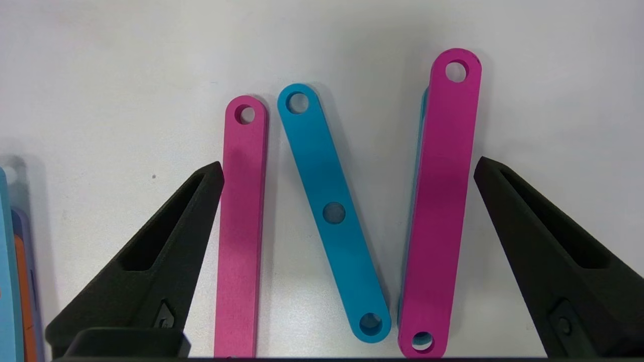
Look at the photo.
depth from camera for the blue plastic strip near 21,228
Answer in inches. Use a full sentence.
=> The blue plastic strip near 21,228 lies at roughly 6.1 in from the camera.
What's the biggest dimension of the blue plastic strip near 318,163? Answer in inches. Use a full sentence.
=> Based on the photo, the length of the blue plastic strip near 318,163 is estimated at 4.6 in.
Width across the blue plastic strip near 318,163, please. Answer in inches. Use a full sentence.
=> The real width of the blue plastic strip near 318,163 is roughly 0.7 in.
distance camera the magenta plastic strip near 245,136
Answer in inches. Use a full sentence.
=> The depth of the magenta plastic strip near 245,136 is 5.6 in.
